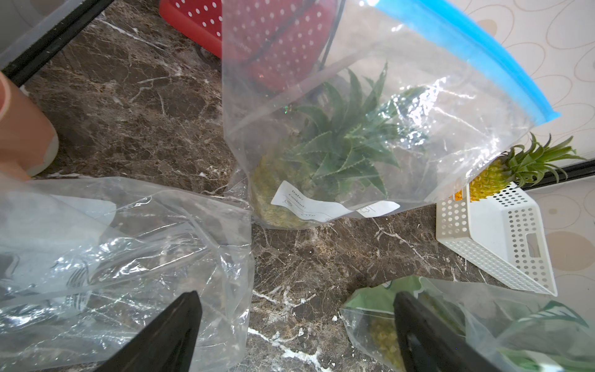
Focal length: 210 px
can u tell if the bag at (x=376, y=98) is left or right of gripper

right

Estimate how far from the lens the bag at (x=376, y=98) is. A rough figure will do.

approximately 11 cm

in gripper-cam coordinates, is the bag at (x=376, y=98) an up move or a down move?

up

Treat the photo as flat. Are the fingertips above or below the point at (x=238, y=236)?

below

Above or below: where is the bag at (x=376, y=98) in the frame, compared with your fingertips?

above

